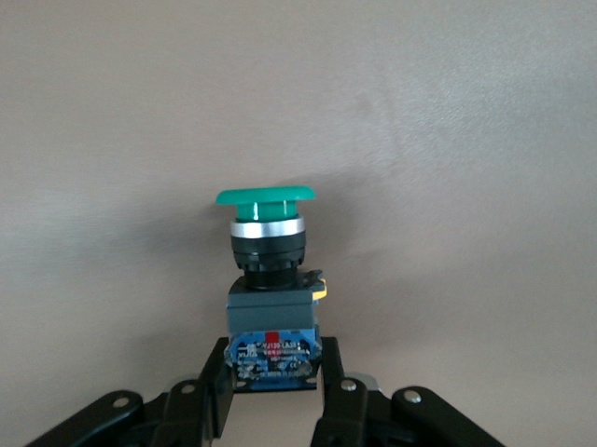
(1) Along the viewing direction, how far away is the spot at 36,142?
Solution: Its depth is about 176 millimetres.
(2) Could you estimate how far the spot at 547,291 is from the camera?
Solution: It's about 177 millimetres away.
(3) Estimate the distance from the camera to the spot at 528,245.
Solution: Roughly 174 millimetres.
